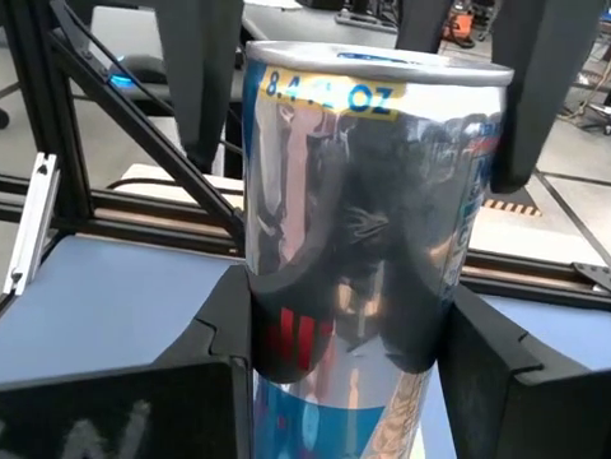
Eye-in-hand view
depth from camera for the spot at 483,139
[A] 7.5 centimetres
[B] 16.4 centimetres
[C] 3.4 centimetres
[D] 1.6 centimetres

[A] 7.5 centimetres

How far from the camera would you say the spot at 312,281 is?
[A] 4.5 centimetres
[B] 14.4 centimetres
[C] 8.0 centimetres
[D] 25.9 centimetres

[C] 8.0 centimetres

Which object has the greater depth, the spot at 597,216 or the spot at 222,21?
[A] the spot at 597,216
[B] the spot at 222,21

[A] the spot at 597,216

